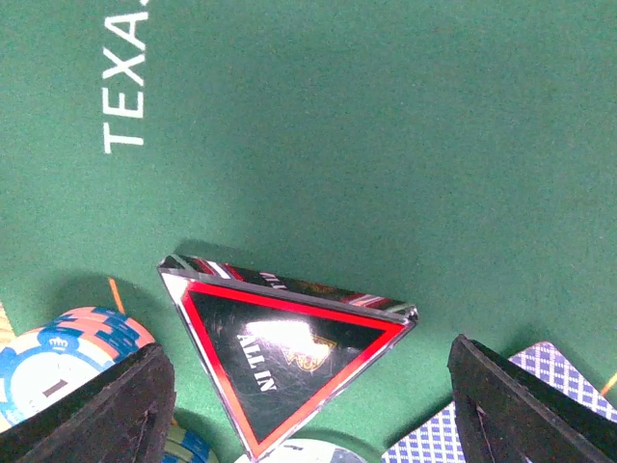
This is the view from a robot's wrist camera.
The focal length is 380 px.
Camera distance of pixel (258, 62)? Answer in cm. 8.9 cm, roughly.
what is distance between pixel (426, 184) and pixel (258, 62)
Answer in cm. I'd say 5.1 cm.
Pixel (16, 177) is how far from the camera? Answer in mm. I'd estimate 101 mm.
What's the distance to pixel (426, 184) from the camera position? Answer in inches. Around 3.8 in.
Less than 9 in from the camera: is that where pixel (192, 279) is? yes
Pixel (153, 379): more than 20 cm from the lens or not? no
